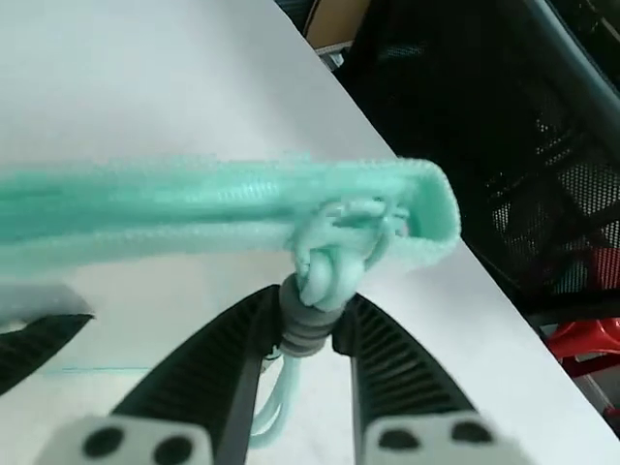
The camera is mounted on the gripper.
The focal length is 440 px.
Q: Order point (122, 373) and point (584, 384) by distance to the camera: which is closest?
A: Of point (122, 373) and point (584, 384), the camera is closer to point (122, 373).
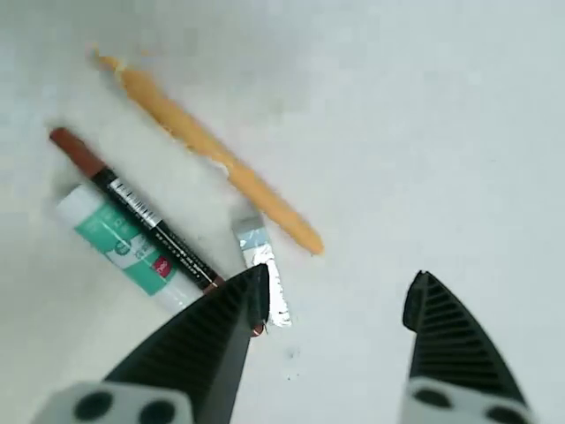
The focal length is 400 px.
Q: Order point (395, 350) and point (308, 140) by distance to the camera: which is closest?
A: Of point (395, 350) and point (308, 140), the camera is closer to point (308, 140).
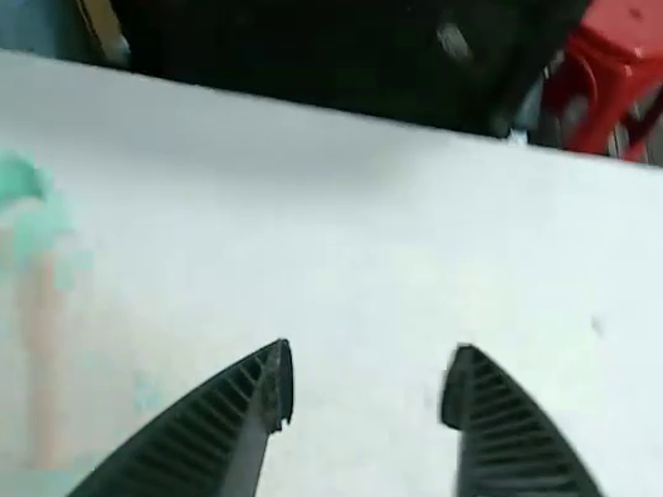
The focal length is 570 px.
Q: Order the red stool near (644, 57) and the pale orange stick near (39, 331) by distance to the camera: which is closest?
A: Of the red stool near (644, 57) and the pale orange stick near (39, 331), the camera is closer to the pale orange stick.
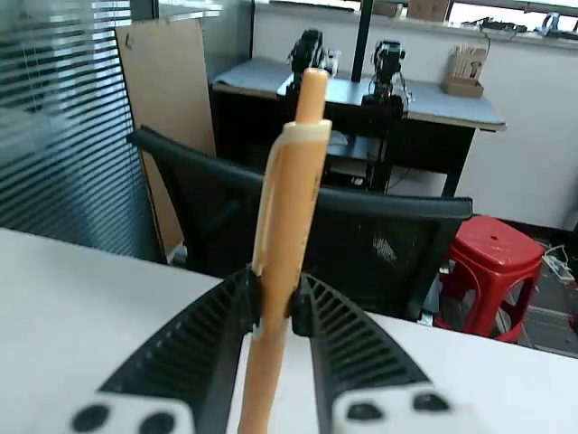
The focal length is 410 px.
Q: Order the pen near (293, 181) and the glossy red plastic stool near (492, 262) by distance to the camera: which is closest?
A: Of the pen near (293, 181) and the glossy red plastic stool near (492, 262), the camera is closer to the pen.
